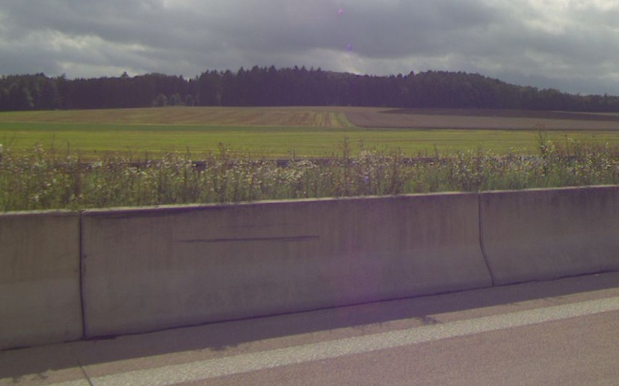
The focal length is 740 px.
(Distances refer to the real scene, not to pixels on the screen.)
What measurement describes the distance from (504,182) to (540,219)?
1.66 ft

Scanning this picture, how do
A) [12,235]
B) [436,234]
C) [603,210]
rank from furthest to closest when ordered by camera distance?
[603,210] → [436,234] → [12,235]

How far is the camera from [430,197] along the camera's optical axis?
6541 mm

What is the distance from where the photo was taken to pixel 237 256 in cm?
571

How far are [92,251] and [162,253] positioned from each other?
19.2 inches

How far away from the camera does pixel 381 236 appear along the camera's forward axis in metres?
6.31

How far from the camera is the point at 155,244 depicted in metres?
5.47

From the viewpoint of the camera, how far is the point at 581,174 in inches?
301

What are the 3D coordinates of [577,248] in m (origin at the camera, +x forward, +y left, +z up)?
(7.21, -2.65, -0.53)

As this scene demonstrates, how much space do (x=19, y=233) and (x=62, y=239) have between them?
0.90ft

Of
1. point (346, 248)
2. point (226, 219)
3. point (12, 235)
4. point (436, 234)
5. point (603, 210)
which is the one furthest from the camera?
point (603, 210)

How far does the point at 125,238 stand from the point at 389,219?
2228 millimetres

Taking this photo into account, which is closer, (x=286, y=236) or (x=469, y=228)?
(x=286, y=236)

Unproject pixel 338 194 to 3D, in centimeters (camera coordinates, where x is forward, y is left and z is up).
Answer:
(616, -25, -1)

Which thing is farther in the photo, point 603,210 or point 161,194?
point 603,210

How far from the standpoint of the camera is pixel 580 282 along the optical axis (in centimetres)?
659

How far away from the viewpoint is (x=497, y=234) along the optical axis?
6.91 m

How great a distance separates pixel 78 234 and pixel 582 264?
4713 mm

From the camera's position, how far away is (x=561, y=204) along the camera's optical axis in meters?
7.26

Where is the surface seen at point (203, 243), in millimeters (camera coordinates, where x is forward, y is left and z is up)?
(5596, 776, -353)

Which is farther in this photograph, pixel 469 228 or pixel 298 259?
pixel 469 228

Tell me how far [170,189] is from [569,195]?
3.93 m

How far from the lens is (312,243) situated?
6.03 meters
